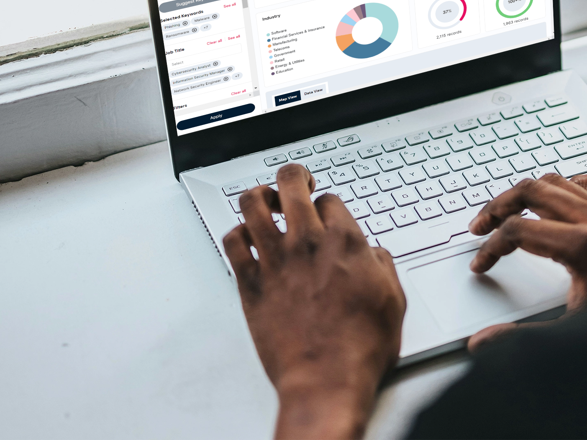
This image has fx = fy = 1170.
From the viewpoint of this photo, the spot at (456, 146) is 32.7 in away.
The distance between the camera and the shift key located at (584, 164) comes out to 32.3 in.
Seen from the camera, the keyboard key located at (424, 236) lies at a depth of 30.5 in.
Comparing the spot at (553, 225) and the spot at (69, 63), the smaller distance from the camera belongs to the spot at (553, 225).
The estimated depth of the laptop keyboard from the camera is 32.0 in.
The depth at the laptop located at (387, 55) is 32.9 in.
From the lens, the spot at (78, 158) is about 34.3 in away.
